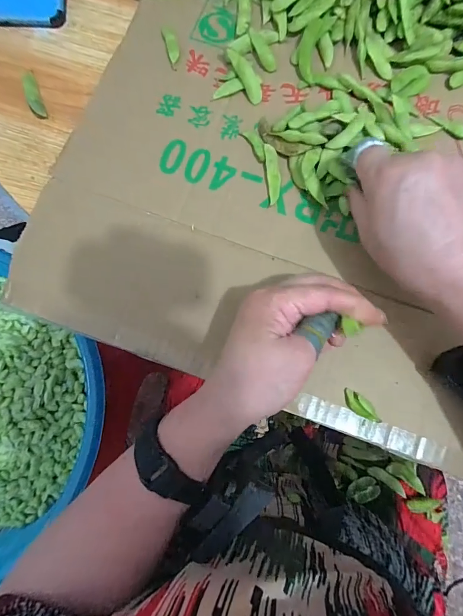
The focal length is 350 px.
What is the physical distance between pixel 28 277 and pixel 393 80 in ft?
1.186

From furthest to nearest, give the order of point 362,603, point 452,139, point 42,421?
point 42,421
point 452,139
point 362,603

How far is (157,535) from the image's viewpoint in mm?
255

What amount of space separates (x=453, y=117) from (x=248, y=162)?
194 mm

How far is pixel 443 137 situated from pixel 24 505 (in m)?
0.632

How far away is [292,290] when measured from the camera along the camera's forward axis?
23.0 cm

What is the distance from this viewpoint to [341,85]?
31.9 cm

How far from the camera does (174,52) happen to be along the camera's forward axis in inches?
12.98

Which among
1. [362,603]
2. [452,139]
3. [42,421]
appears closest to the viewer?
[362,603]

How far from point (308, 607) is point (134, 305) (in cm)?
24.8

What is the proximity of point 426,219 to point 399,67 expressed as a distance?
0.698 feet

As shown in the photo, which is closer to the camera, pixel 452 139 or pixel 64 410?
pixel 452 139

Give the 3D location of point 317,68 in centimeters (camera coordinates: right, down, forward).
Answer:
(8.0, -22.6, 33.1)

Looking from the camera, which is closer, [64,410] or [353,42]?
[353,42]

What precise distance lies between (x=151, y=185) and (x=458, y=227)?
233 millimetres

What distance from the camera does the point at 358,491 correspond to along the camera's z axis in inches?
17.35

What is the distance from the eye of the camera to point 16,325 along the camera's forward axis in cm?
43.8

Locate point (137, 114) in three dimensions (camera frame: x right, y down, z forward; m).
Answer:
(-0.085, -0.175, 0.318)

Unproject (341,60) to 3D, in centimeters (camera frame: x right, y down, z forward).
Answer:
(10.5, -23.6, 33.4)

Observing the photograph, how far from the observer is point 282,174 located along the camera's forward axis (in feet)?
1.019

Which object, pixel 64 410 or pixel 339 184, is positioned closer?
pixel 339 184

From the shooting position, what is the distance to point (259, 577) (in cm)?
24.4

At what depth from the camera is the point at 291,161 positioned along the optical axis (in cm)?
30.8
